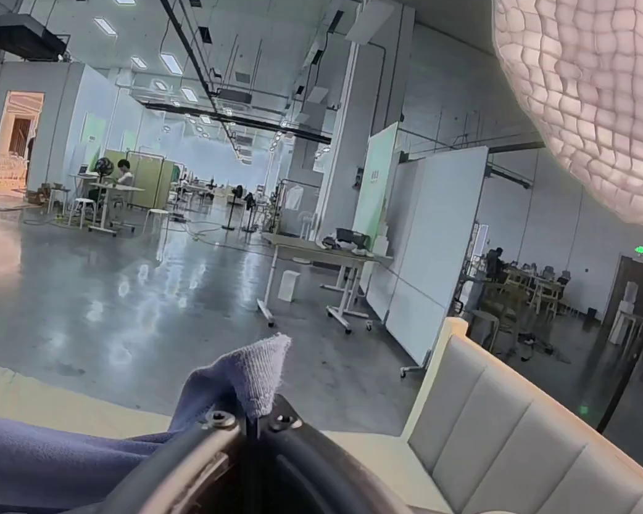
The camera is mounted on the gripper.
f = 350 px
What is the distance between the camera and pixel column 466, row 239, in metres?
2.44 m
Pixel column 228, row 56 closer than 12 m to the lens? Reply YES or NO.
YES
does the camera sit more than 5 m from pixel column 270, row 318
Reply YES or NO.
NO
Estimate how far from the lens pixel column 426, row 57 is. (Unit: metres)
6.28 m
